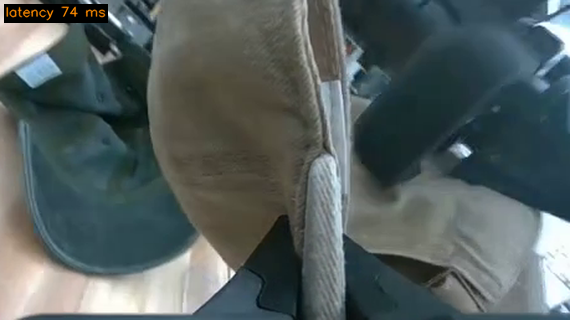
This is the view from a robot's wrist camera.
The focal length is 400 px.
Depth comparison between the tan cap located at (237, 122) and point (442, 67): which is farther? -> Point (442, 67).
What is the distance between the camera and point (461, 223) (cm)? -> 16.1 cm.
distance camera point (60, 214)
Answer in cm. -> 31.3 cm.
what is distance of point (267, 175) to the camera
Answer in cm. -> 10.7 cm.
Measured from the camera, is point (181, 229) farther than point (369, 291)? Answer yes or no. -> Yes.
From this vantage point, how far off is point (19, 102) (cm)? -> 34.6 cm.
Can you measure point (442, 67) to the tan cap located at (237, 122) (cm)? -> 7.0 cm.
